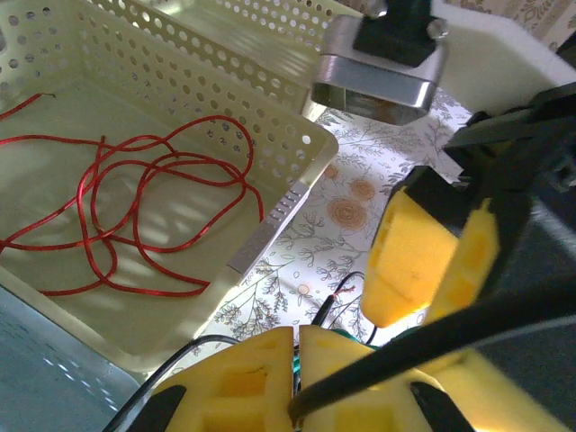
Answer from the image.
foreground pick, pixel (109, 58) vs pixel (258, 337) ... pixel (258, 337)
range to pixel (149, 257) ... 25.9cm
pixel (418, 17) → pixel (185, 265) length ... 22.0cm
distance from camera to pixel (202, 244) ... 27.8cm
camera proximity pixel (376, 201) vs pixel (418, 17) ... pixel (418, 17)
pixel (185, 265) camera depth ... 26.3cm
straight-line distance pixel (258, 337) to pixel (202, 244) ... 20.4cm
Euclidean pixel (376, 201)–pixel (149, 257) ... 22.1cm
